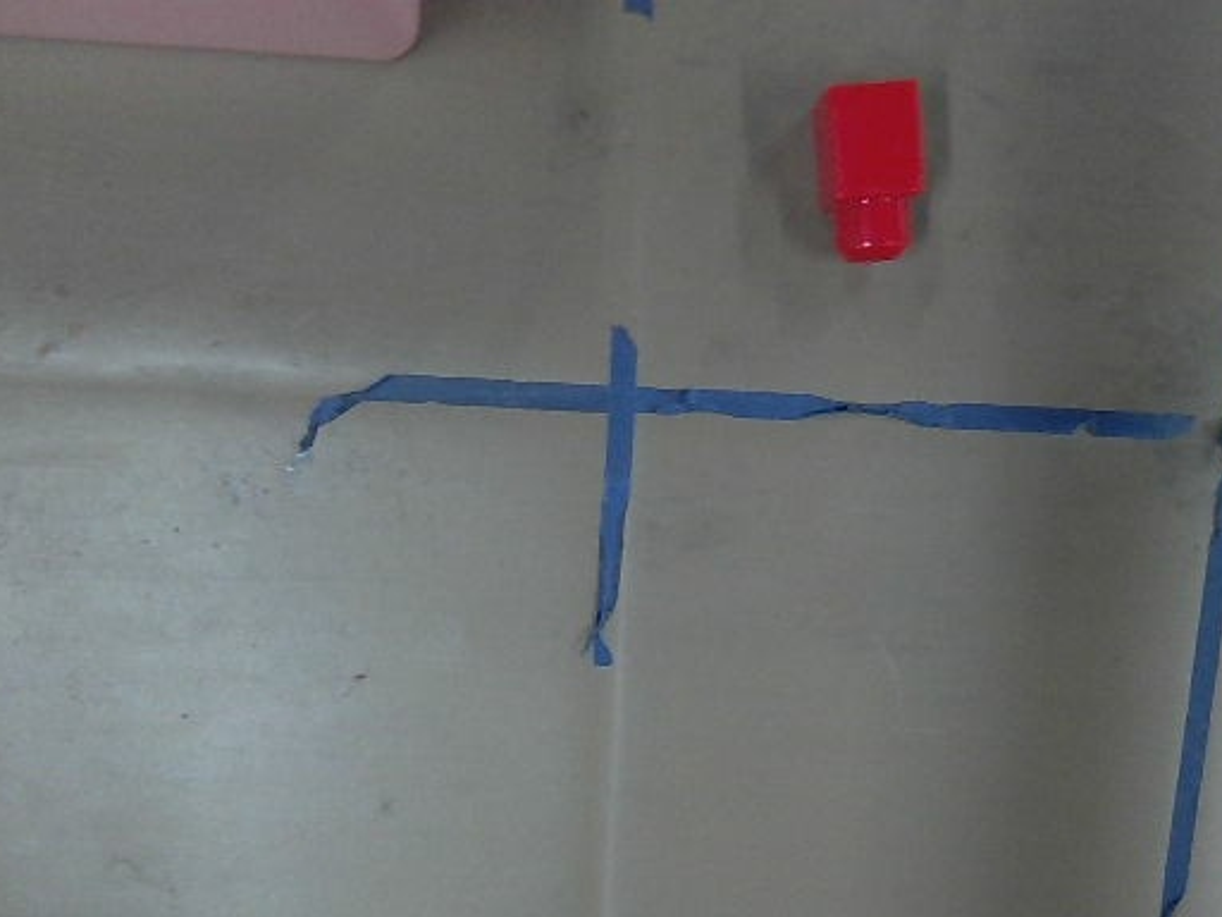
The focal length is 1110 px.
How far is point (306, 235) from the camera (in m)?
0.399
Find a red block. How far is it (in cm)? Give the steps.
Location: (869, 132)
Endpoints: (865, 85), (879, 259)
Size in the image = sqrt((879 - 865)^2 + (259 - 85)^2) = 175 px
Actual size ≈ 5.7 cm
Depth = focal length * actual size / size in the image = 1110 * 5.7 / 175 = 36.2 cm
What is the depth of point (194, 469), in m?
0.410
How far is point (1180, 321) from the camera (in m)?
0.423
